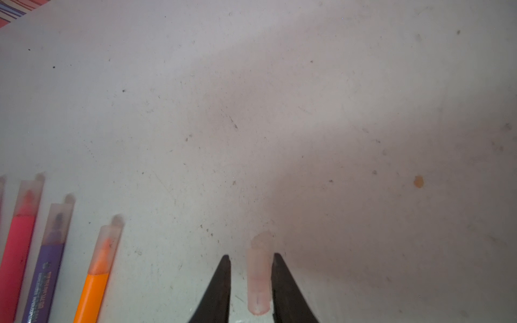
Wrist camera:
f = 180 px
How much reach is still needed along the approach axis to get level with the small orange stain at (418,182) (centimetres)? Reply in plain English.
Approx. 4.8 cm.
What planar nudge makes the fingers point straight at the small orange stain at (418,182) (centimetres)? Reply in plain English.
The offset is 12.0 cm right and 1.8 cm up.
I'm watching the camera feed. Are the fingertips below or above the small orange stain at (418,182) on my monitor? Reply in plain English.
The fingertips appear below the small orange stain at (418,182) in the photo.
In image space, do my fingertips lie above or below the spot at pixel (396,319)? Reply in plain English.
In the image, the fingertips are above the spot at pixel (396,319).
